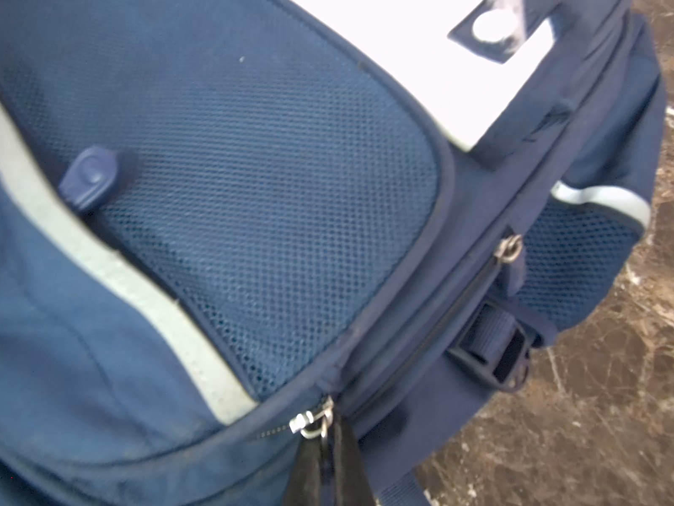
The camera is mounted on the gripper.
Seen from the camera, of the surface at (523,123) and the surface at (139,410) the further one is the surface at (523,123).
The camera is separated from the surface at (525,66) by 97 millimeters.
From the surface at (139,410) to the surface at (525,66) it is 153 millimeters.
Measured from the camera, the closer of the surface at (405,22) and the surface at (244,284) is the surface at (244,284).
The image puts the surface at (290,182) at a depth of 84 millimeters.
Looking through the camera, the surface at (90,228) is about 77 millimeters away.
